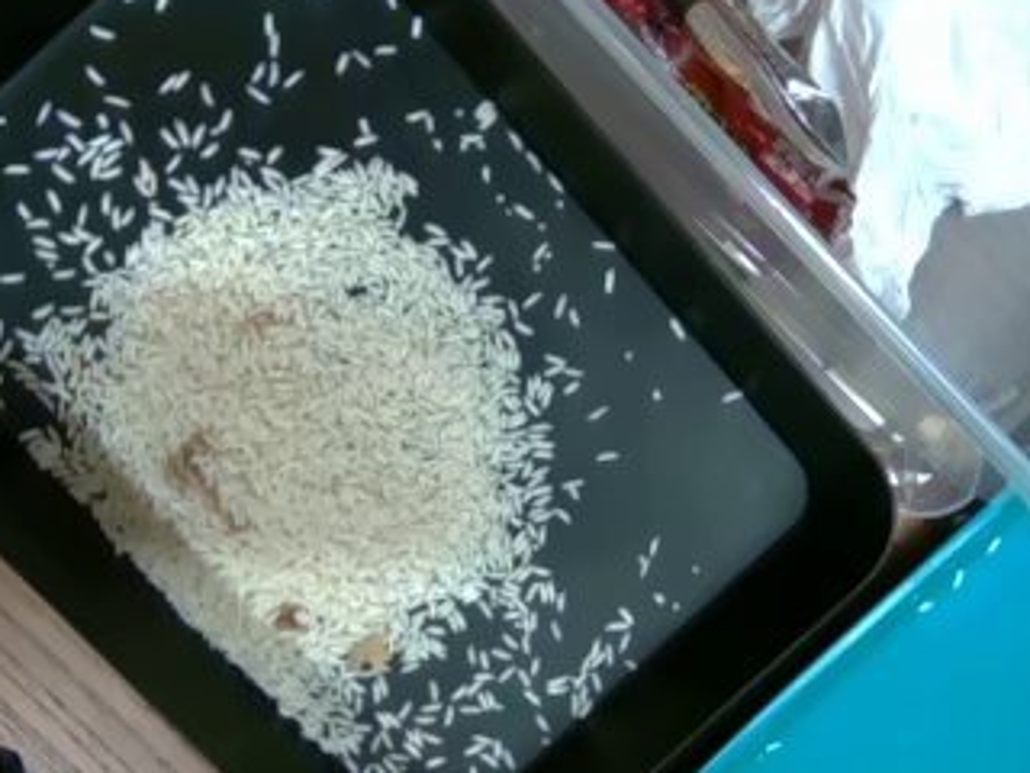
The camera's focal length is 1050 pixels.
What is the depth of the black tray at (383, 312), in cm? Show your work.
Actual span ~ 20.3 cm
Edge pixels: (57, 605), (589, 128)
Apparent span = sqrt((589 - 57)**2 + (605 - 128)**2) = 715 px
Depth = focal length * actual span / apparent span = 1050 * 20.3 / 715 = 29.8 cm
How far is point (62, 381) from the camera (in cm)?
30.0
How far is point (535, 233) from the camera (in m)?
0.310
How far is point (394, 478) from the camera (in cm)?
31.2
